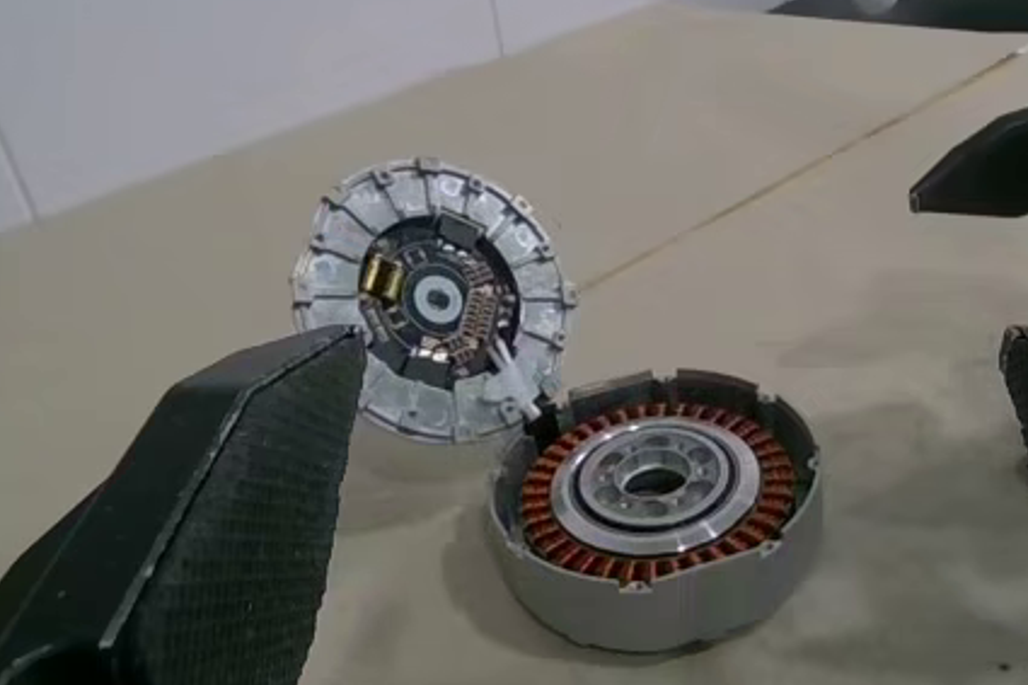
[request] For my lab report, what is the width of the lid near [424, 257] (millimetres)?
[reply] Around 69 mm, I'd say.
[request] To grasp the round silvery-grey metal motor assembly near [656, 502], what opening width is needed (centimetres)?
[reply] Somewhere near 7.8 cm.
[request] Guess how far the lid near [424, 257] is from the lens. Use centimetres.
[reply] 23.2 cm, roughly.
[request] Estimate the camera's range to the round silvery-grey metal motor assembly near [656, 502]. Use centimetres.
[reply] It's about 22.1 cm away.
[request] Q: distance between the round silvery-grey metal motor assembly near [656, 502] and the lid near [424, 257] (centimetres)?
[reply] Estimated: 8.1 cm.
